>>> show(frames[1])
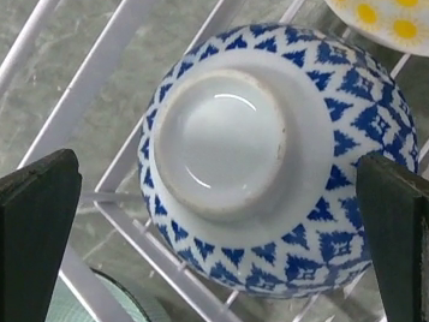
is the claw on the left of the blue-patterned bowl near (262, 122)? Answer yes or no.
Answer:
Yes.
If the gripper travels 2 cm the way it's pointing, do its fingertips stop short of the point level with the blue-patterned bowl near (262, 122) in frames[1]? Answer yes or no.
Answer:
No.
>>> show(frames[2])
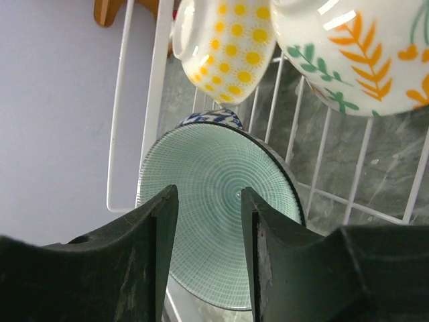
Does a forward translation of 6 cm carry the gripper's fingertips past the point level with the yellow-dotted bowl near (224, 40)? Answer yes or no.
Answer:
No.
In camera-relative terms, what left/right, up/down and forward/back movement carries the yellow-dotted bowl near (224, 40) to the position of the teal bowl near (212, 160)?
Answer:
0.9 cm to the left, 8.9 cm down and 1.5 cm back.
